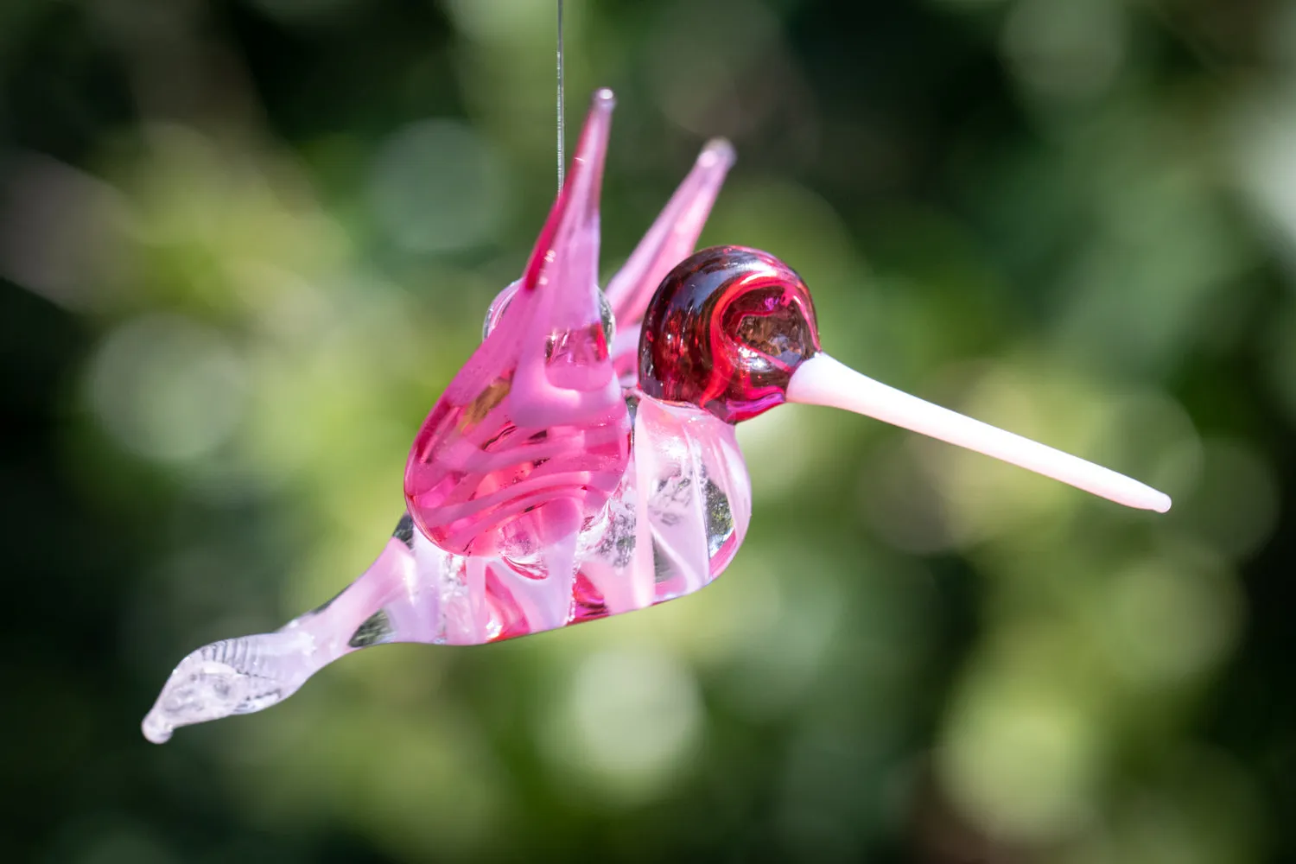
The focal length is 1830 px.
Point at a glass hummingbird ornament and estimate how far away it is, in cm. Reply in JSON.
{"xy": [594, 447], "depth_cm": 12.4}
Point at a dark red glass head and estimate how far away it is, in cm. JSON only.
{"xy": [727, 333], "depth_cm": 13.6}
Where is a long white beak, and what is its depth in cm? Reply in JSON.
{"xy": [962, 431], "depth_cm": 13.1}
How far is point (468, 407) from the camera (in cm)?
12.1
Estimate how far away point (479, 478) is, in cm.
12.3
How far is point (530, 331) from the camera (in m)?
0.12
